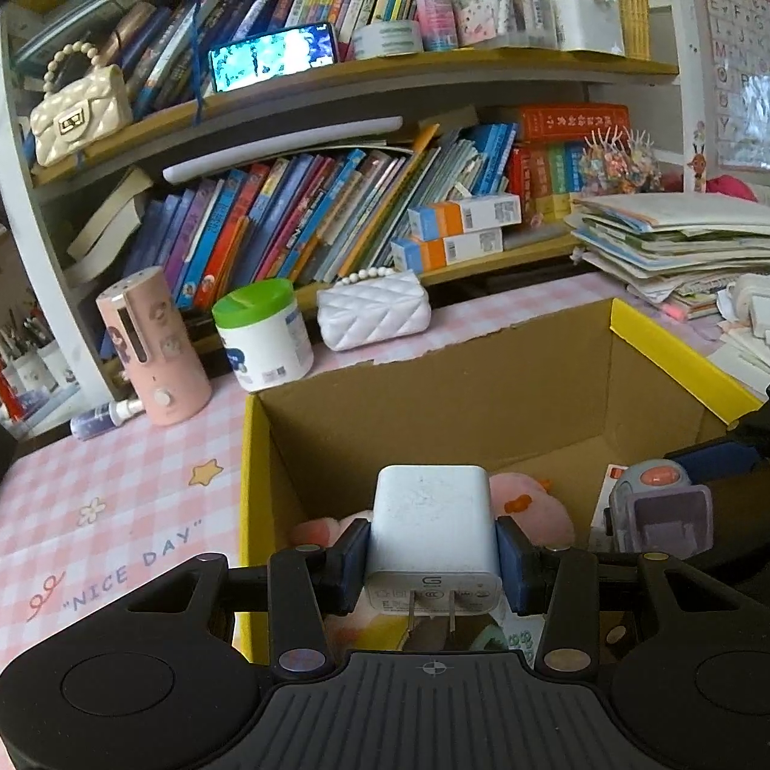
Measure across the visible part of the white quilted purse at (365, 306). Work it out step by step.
Physical size ≈ 12.3 cm
Edges: (317, 319), (426, 292)
Apparent size = sqrt((426 - 317)^2 + (319 - 292)^2) = 112 px
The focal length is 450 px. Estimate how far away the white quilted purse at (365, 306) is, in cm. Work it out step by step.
Distance = focal length * physical size / apparent size = 450 * 12.3 / 112 = 49.4 cm
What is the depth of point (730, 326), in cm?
44.4
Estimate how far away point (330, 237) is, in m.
0.568
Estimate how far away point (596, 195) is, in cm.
60.8
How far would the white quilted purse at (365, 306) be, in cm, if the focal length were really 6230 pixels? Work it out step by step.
Distance = focal length * physical size / apparent size = 6230 * 12.3 / 112 = 684.2 cm
